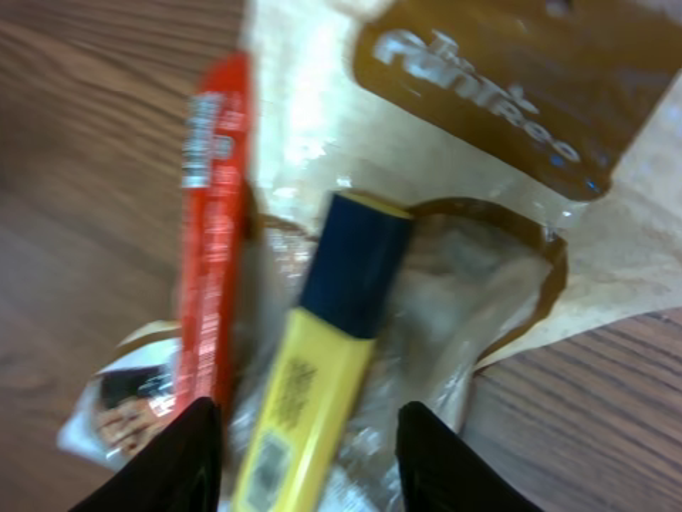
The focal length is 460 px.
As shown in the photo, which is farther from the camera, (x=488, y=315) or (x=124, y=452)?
(x=124, y=452)

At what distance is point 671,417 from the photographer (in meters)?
0.137

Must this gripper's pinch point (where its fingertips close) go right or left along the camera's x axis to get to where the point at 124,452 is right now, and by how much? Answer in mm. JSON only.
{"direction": "left", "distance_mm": 69}

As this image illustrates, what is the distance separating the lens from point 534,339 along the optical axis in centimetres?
13.7

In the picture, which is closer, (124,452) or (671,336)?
(671,336)

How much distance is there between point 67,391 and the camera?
0.224 m

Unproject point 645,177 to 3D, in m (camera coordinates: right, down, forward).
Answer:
(0.071, -0.019, 0.112)

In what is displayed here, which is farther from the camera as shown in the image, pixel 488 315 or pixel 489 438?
pixel 489 438

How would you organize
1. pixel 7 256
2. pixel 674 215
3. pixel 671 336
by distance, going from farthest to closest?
1. pixel 7 256
2. pixel 671 336
3. pixel 674 215

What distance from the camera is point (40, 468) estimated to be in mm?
241

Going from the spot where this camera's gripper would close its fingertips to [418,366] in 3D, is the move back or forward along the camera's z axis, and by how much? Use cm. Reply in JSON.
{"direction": "forward", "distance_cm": 3.9}

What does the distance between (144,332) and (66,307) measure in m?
0.051

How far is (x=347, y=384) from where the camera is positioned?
12.4 centimetres

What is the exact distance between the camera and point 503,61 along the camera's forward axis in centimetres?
11.7

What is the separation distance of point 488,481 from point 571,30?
0.116 meters

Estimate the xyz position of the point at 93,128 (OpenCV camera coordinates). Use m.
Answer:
(-0.108, -0.056, 0.194)

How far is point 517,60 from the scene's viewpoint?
11.7 cm

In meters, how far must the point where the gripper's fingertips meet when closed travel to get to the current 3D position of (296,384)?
0.032

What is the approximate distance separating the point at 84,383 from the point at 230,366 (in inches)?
4.67

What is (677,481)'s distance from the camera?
0.139 meters

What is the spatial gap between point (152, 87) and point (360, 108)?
10.3 cm

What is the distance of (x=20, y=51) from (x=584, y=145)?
23.5cm

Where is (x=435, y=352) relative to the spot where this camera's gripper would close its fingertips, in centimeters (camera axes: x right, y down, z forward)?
(3.2, -0.7, 3.8)

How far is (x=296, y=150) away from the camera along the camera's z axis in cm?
13.3

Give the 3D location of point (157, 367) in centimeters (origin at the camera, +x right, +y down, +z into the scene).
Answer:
(-6.5, 3.9, 15.8)

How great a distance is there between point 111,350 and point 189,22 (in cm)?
14.7

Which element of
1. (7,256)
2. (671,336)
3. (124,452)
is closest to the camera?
(671,336)
